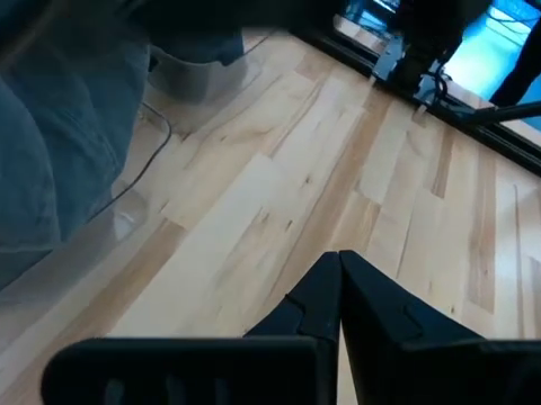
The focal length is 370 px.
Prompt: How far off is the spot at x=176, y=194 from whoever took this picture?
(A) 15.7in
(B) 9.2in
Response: (A)

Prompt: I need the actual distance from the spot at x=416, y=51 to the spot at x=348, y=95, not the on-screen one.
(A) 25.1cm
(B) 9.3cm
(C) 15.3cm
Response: (C)

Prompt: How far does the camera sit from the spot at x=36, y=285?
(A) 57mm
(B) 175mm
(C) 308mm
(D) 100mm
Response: (C)

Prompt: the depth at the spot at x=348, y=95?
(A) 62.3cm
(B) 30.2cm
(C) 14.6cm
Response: (A)

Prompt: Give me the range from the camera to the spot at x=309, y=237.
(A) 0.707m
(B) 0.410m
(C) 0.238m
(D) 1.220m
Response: (B)

